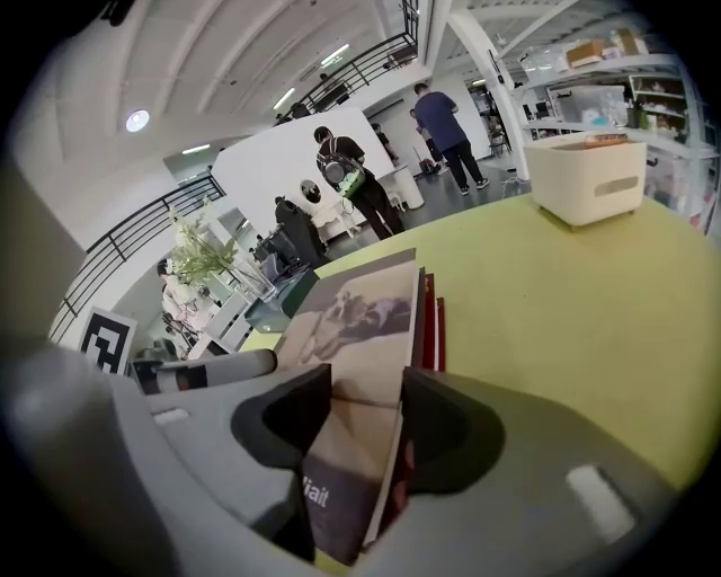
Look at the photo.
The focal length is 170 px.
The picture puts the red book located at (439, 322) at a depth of 8.5 inches.
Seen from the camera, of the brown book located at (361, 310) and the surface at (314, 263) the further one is the surface at (314, 263).
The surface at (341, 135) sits 96.9 inches from the camera.
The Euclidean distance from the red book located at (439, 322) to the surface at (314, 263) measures 49.4 inches.
